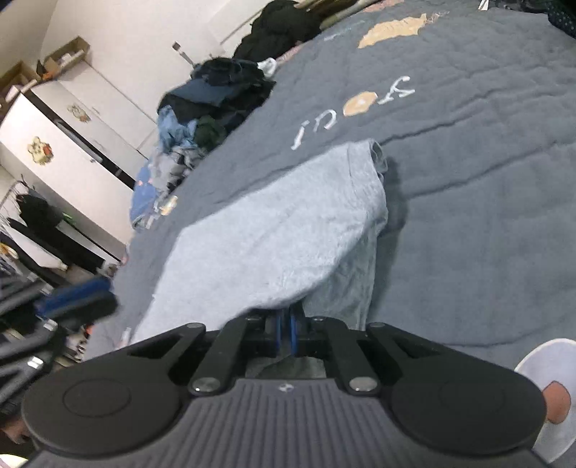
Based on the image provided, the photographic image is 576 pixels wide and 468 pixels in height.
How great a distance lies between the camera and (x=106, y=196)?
1.670 m

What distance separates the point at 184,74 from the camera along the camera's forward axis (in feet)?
5.731

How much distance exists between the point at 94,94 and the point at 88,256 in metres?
1.457

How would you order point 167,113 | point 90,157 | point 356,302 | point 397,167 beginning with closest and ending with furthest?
point 356,302
point 397,167
point 167,113
point 90,157

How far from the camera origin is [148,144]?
2130 millimetres

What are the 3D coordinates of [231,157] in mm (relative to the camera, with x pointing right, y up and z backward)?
(-116, 183, -552)

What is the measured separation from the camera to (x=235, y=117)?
2.297 ft

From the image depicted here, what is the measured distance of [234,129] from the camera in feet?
2.363

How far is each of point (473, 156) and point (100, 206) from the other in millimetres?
2152

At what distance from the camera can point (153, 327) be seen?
25.9cm

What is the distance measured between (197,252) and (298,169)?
0.172m

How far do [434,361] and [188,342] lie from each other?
0.243 ft

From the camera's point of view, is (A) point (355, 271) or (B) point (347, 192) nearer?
(A) point (355, 271)

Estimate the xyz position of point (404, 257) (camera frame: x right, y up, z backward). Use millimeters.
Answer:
(82, -11, -173)

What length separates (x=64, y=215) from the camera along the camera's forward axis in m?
1.618

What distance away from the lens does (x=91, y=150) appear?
1557 millimetres

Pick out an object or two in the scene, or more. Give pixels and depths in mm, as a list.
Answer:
- light grey garment (281, 230): 211 mm
- grey quilted bedspread (468, 187): 165 mm

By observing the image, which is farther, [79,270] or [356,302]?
[79,270]
